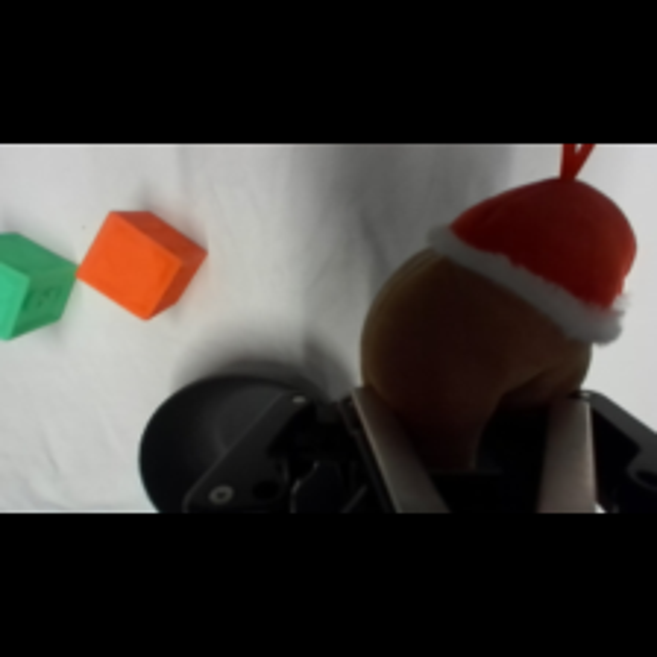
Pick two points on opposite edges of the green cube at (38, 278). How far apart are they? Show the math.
True span: about 6.4 cm
Opposite edges: (38, 244), (38, 327)
Span in the image = 327 - 244 = 83 px
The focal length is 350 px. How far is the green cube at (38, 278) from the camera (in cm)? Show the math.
Depth = focal length * true span / span in the image = 350 * 6.4 / 83 = 27.0 cm
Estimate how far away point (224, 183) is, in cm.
26.8
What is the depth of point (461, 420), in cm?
10.1
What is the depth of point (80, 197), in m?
0.274
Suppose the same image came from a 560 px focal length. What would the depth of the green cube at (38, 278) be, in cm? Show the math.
Depth = focal length * true span / span in the image = 560 * 6.4 / 83 = 43.2 cm
